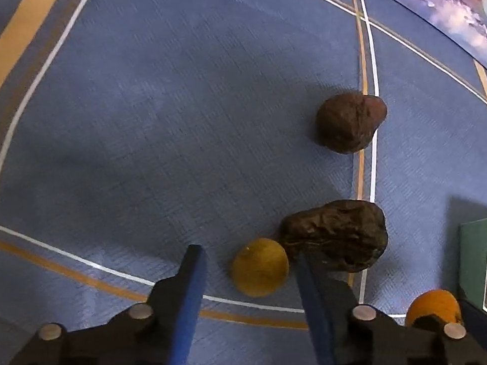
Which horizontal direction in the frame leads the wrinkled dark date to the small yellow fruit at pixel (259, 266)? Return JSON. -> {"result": "left"}
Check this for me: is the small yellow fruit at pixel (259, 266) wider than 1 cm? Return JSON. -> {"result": true}
